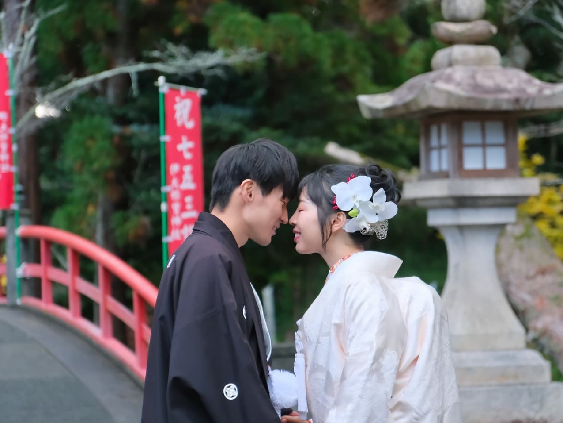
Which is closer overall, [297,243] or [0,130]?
[297,243]

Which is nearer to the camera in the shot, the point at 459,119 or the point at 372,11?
the point at 459,119

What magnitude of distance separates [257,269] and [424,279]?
3.09 metres

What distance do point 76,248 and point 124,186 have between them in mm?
4807

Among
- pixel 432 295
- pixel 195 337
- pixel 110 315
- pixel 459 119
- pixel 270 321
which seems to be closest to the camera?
pixel 195 337

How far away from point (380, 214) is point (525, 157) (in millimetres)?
9923

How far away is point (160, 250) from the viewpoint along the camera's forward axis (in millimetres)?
10787

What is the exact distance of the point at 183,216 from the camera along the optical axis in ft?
24.7

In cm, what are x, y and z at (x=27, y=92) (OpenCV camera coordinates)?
(-329, -154, 938)

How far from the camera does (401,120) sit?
1066 cm

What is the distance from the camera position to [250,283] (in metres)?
2.09

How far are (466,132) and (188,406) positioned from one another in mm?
4854

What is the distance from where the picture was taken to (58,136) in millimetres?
12170

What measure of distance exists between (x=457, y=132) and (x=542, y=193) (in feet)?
11.9

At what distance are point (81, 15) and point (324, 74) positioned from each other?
3238 millimetres

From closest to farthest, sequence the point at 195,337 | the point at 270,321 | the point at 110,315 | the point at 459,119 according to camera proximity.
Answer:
the point at 195,337 < the point at 110,315 < the point at 459,119 < the point at 270,321

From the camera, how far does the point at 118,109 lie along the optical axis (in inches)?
377

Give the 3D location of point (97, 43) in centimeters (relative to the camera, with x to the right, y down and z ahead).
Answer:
(-251, -229, 986)

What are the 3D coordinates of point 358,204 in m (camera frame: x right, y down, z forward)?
(0.24, -0.02, 2.24)

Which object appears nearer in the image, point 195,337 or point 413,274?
point 195,337

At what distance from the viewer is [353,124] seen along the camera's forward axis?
34.6 ft

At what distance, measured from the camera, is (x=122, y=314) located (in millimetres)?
4762

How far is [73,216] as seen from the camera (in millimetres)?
9670
